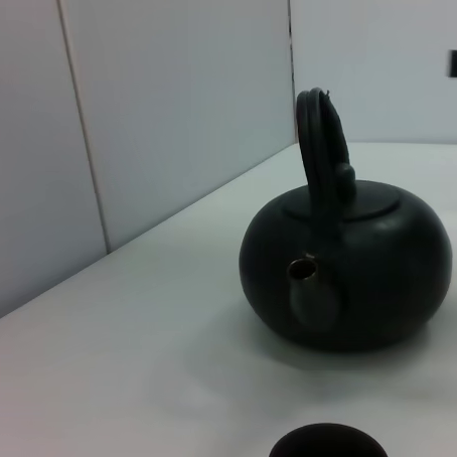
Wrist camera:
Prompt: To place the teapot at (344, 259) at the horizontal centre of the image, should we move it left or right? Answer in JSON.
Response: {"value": "left"}

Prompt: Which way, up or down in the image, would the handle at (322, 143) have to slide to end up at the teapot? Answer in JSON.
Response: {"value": "down"}

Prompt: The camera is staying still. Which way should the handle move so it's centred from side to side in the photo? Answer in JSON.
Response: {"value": "left"}

